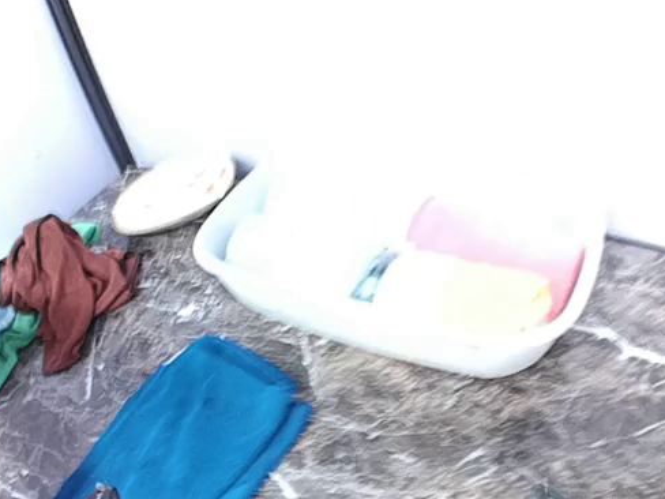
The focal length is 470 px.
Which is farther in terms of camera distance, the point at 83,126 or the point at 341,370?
the point at 83,126

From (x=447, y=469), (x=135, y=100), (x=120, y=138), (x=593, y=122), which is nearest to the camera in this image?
(x=447, y=469)

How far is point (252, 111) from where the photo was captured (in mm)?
640

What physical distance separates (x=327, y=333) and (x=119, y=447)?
21.2 cm

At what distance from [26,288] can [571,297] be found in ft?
1.84

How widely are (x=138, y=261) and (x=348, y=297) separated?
322 millimetres

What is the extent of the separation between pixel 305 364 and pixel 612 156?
37.2 centimetres

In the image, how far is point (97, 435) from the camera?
369 mm

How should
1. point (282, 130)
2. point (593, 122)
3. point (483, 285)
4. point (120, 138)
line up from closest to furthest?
point (483, 285) < point (593, 122) < point (282, 130) < point (120, 138)

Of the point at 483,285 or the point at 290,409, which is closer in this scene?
the point at 483,285

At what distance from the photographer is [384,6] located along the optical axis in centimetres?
44.9

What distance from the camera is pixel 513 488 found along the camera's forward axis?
277 mm

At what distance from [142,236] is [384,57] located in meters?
0.40

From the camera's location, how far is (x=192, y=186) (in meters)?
0.68

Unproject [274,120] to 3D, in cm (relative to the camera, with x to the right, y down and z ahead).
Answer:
(-8.0, -18.0, 63.2)

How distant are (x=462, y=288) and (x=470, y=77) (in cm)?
24.6

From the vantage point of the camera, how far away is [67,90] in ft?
2.38

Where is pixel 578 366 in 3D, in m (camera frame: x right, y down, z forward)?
(0.204, 0.093, 0.341)

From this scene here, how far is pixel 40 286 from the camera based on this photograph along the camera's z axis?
0.47 m

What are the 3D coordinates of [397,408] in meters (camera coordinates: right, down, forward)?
(0.051, 0.124, 0.348)

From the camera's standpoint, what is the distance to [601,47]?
0.36 metres

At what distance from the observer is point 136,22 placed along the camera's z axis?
2.049 ft

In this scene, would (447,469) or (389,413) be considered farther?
(389,413)
